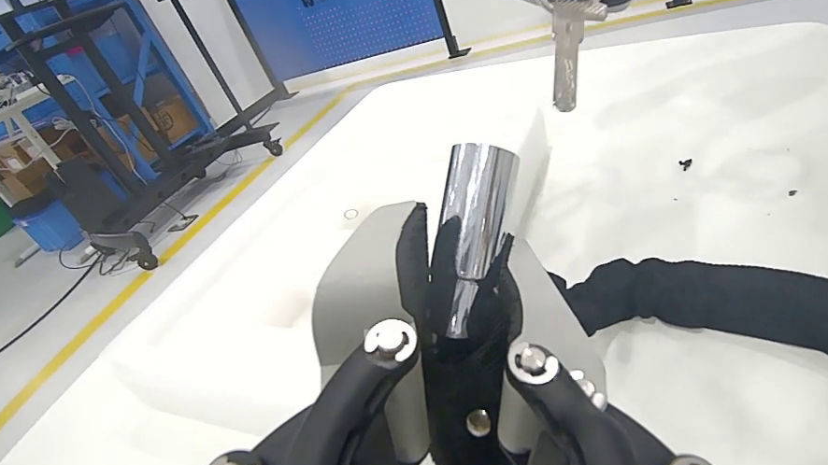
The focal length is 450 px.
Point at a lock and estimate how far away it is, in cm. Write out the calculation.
Position in the image: (477, 196)
Endpoints: (451, 335), (488, 144)
Apparent size = sqrt((488 - 451)**2 + (335 - 144)**2) = 195 px
Physical size ~ 4.9 cm
Distance = focal length * physical size / apparent size = 450 * 4.9 / 195 = 11.3 cm
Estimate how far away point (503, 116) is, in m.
0.381
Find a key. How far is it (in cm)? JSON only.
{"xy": [568, 64], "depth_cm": 14.4}
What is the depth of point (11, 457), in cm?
26.0
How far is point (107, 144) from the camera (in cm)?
203.1
